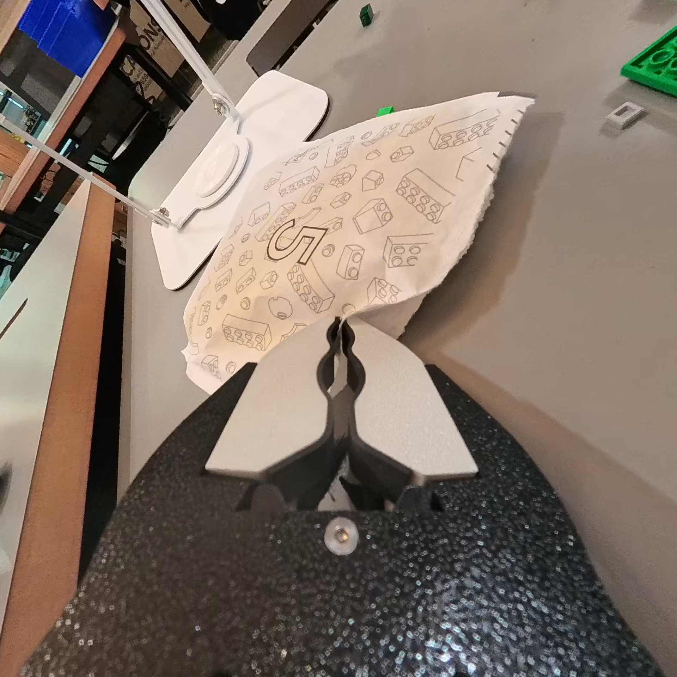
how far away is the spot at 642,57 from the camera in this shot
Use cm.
It's about 11.4 cm away.

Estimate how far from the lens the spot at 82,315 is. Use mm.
Estimated at 289 mm.

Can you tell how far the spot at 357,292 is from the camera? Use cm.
Somewhere near 13.2 cm.

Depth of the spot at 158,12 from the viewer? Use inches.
Depth: 9.1 in.

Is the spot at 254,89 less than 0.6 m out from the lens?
Yes

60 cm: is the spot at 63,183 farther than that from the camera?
Yes

